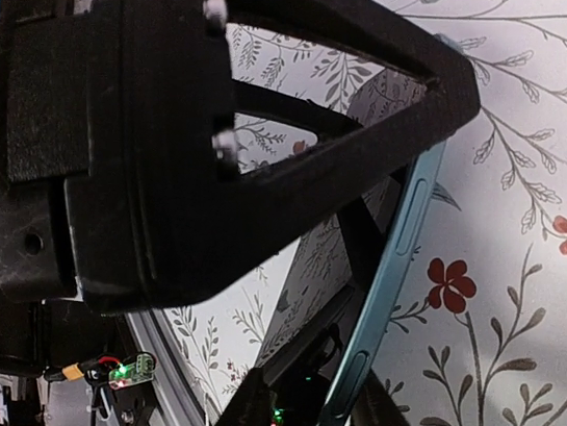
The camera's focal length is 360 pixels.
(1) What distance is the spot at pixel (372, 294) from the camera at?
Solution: Depth: 7.7cm.
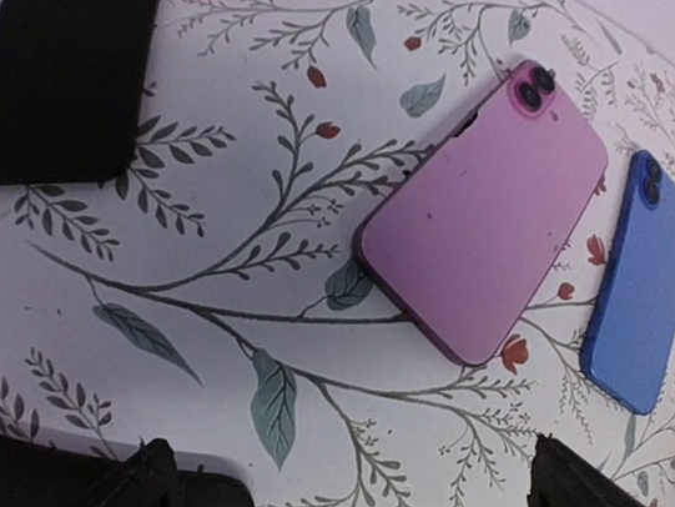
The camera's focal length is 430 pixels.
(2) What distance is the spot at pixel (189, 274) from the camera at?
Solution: Depth: 13.2cm.
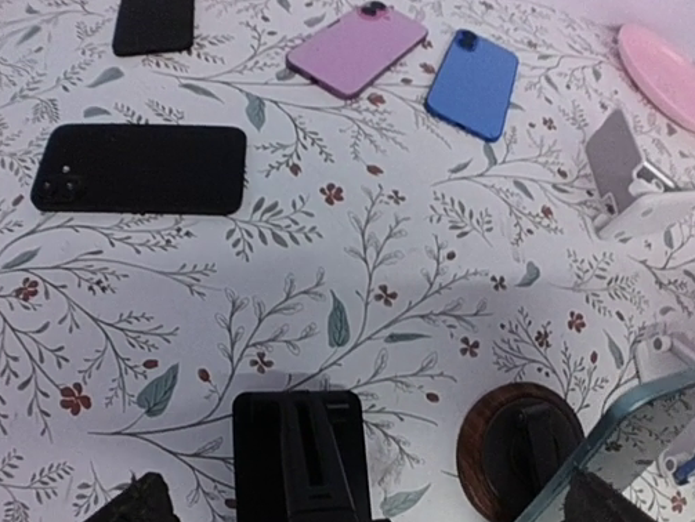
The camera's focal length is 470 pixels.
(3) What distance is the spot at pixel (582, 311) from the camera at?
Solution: Depth: 31.8cm.
